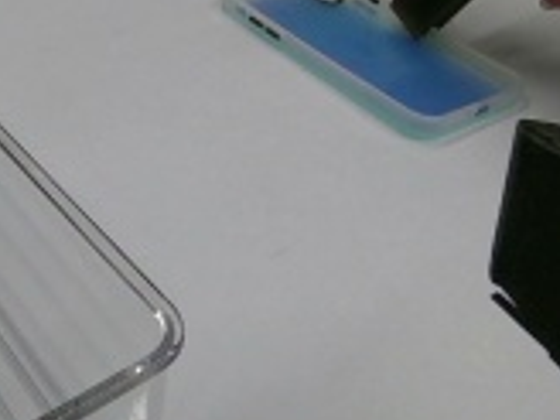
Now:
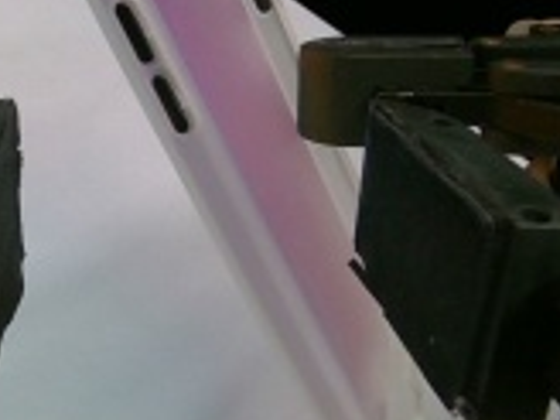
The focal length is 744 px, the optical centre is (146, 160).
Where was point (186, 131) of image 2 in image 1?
moved
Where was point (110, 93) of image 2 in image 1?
out of view
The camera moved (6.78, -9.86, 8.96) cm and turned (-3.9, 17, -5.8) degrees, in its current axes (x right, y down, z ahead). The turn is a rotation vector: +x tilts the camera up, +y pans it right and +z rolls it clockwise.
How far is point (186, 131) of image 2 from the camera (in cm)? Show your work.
In image 1: it moved, so can't triangulate
Depth ≈ 12.7 cm
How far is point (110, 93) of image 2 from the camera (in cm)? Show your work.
In image 1: out of view, so can't triangulate
Depth ≈ 38.5 cm
